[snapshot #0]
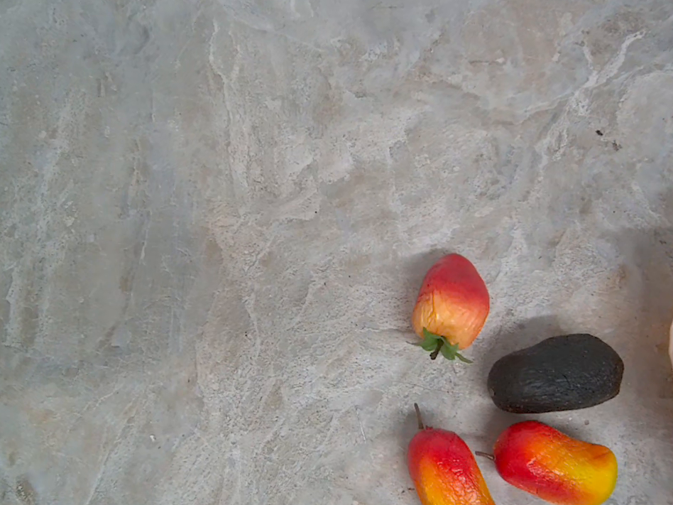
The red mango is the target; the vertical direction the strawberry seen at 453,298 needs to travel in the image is down.
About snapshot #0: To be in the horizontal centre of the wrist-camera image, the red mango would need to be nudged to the left.
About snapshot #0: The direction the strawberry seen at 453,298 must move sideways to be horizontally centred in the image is left.
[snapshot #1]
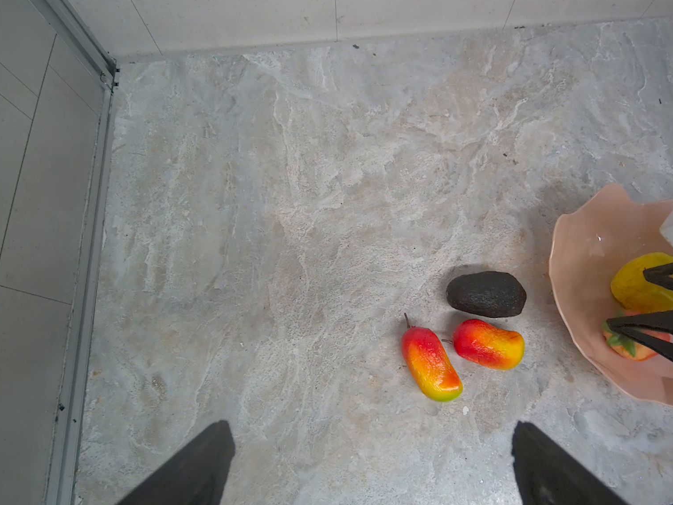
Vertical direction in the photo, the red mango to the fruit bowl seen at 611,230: up.
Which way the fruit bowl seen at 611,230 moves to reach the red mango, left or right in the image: left.
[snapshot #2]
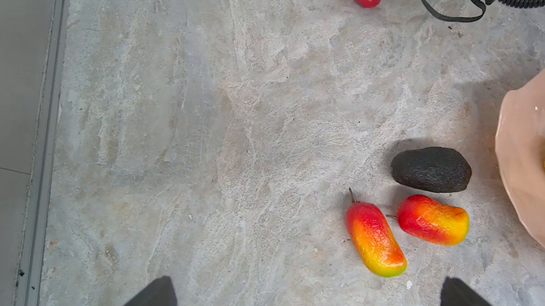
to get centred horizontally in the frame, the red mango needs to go left.
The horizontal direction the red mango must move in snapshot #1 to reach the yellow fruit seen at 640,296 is right.
